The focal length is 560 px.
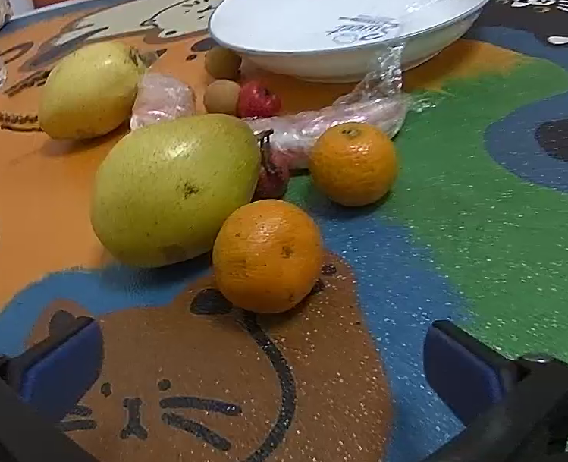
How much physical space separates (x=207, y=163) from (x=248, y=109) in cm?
10.6

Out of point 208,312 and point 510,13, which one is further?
point 510,13

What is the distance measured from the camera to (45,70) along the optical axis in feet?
1.674

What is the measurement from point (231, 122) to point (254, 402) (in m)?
0.119

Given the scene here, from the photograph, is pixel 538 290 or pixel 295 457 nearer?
pixel 295 457

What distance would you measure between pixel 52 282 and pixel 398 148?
19.1 centimetres

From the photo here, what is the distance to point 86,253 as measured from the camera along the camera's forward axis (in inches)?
11.13

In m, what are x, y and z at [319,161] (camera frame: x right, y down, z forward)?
(0.016, -0.031, 0.249)

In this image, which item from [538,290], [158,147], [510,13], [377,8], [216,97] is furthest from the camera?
[377,8]

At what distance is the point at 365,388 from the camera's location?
19.0 cm

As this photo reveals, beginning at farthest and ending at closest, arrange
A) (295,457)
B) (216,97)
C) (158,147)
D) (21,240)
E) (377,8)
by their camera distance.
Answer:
(377,8) → (216,97) → (21,240) → (158,147) → (295,457)

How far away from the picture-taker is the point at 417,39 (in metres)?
0.297

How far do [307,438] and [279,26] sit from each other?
32.1 centimetres

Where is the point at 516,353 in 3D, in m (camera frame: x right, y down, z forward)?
(0.082, 0.044, 0.184)

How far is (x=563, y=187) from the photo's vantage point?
0.237 metres

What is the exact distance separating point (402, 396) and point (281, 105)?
0.218 metres

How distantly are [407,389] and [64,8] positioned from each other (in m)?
0.732

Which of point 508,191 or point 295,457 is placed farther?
point 508,191

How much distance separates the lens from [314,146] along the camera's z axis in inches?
10.01

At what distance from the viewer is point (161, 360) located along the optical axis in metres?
0.219

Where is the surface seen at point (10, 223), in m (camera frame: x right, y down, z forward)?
(-0.169, -0.003, 0.321)

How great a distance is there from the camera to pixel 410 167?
10.80 inches

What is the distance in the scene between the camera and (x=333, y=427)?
181 millimetres
